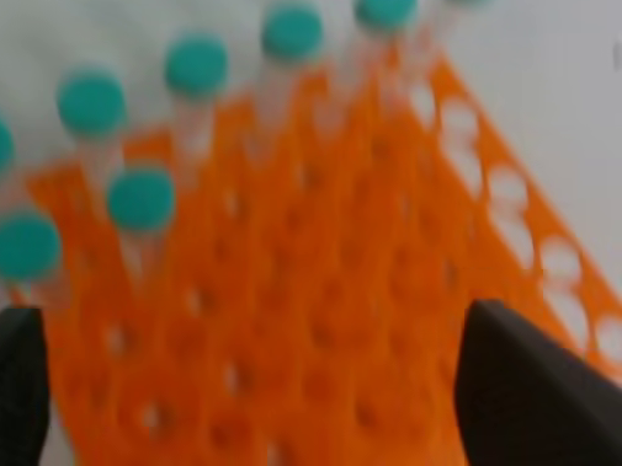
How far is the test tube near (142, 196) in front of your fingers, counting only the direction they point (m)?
0.131m in the pointing direction.
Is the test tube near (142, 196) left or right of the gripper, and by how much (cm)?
About 3.4cm left.
